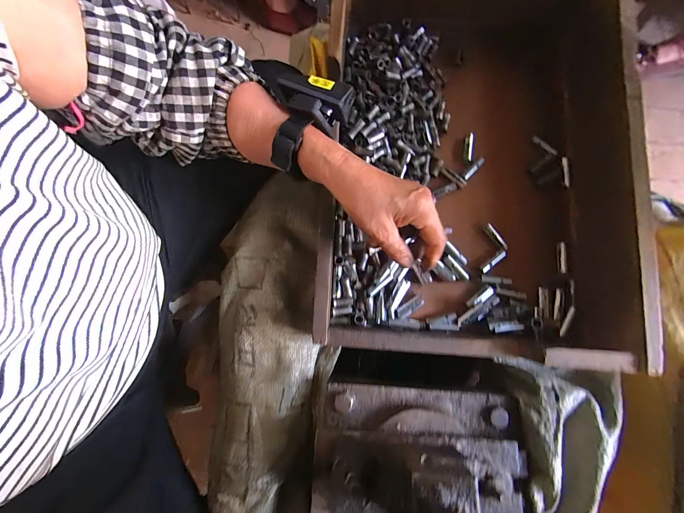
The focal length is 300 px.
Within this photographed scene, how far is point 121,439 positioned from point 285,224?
1.075 ft

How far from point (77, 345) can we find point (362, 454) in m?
0.27

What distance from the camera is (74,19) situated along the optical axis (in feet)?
0.66

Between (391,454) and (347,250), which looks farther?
(347,250)

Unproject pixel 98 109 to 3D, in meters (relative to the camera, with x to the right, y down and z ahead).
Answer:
(-0.198, -0.119, 0.242)

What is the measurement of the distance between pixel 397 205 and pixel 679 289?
1.410 feet

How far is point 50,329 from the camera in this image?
221mm

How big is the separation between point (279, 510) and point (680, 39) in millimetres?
1447

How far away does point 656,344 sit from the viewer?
0.932 feet

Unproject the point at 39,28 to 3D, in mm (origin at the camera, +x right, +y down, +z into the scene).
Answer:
(-188, -142, 185)

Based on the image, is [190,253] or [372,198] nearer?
[372,198]

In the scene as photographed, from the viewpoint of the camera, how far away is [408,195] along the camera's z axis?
26.4 centimetres

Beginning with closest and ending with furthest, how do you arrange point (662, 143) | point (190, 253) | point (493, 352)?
point (493, 352)
point (190, 253)
point (662, 143)

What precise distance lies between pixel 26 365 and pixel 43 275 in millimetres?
63

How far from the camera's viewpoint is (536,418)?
307 mm

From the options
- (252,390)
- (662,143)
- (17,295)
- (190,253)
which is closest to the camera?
(17,295)

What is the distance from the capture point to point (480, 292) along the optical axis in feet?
1.21

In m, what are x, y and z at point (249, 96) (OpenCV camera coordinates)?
(-0.089, -0.153, 0.285)

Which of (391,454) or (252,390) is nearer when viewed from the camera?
(391,454)

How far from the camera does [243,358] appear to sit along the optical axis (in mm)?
361

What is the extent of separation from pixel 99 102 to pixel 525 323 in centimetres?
47.2

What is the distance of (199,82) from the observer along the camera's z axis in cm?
27.2

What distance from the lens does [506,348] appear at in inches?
12.44
